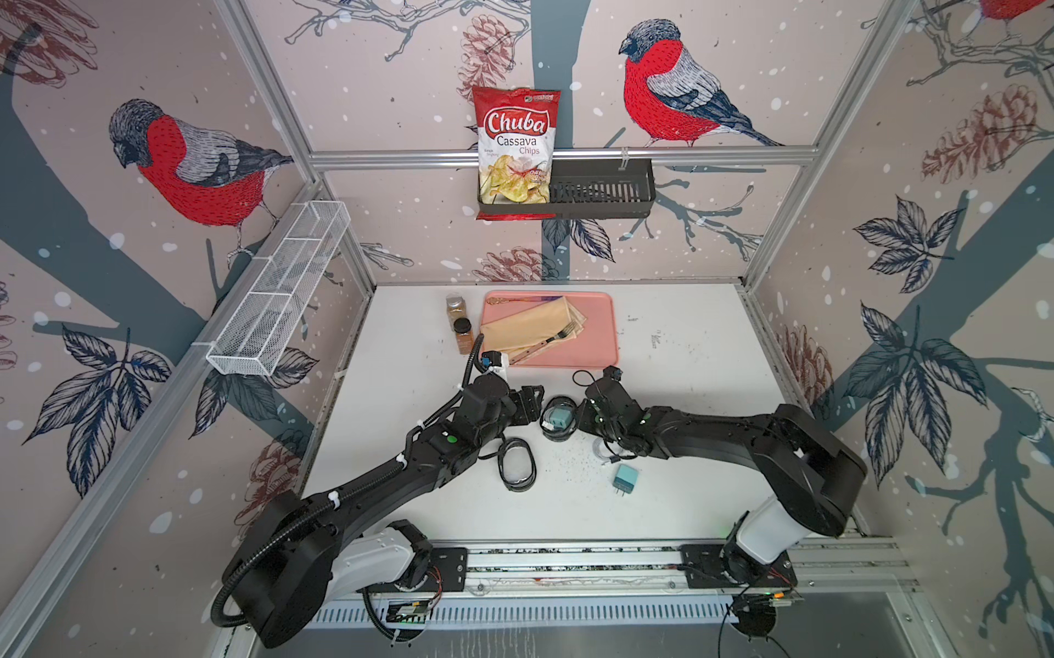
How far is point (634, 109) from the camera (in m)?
0.90
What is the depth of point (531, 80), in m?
0.84
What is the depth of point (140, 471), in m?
0.52
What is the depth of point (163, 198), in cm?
61.2
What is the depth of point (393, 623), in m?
0.72
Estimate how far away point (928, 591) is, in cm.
72.3
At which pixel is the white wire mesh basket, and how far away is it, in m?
(251, 338), 0.709 m
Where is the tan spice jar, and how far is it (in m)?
(456, 306), 1.045 m
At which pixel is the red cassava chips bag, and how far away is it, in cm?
(517, 129), 83.7 cm
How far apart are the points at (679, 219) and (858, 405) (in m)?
0.61
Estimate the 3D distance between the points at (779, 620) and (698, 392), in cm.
45.3
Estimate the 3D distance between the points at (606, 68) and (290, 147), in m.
0.72
